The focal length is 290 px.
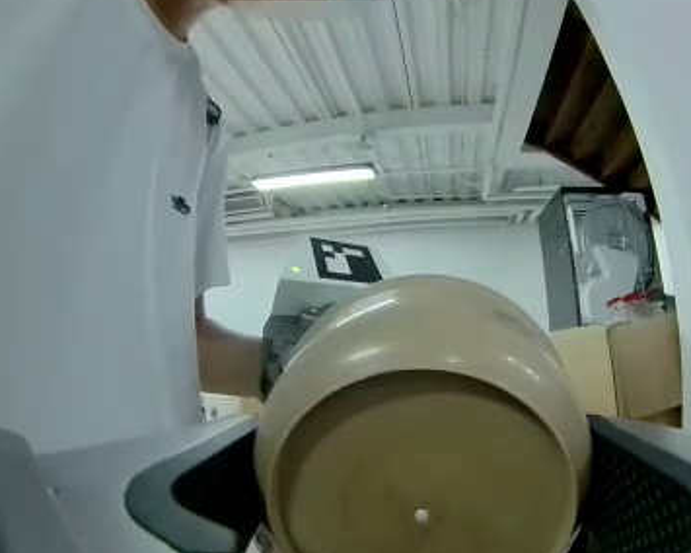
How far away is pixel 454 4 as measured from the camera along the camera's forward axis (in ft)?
3.948

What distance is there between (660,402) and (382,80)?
2320 mm

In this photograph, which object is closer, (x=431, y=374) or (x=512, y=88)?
(x=431, y=374)

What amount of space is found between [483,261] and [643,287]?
2253mm

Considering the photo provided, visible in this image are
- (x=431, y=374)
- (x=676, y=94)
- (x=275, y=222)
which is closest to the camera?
(x=431, y=374)

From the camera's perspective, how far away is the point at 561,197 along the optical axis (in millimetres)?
1333

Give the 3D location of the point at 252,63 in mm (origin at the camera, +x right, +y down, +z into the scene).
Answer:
(-724, -1459, 1857)

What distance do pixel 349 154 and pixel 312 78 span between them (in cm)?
95.7

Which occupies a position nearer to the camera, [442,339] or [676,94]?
[442,339]

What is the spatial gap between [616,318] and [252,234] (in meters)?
4.064

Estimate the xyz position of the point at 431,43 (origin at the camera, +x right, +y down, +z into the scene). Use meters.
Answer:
(0.442, -1.447, 1.497)

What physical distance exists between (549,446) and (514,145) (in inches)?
99.46

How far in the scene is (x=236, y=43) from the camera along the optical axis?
5.542ft

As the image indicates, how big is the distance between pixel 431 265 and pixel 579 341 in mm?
2797

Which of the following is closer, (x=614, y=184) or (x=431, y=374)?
(x=431, y=374)

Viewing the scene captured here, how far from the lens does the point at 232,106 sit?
7.533 feet

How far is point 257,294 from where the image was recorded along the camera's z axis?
12.928 feet

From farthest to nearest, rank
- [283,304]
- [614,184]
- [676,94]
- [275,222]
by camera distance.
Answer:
[275,222]
[614,184]
[676,94]
[283,304]

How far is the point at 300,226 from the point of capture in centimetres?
385.2

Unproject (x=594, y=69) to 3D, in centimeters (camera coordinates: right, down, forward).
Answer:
(136.2, -126.5, 110.7)

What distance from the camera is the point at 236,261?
4.128m

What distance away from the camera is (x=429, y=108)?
6.701 ft

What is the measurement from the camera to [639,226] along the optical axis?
43.27 inches
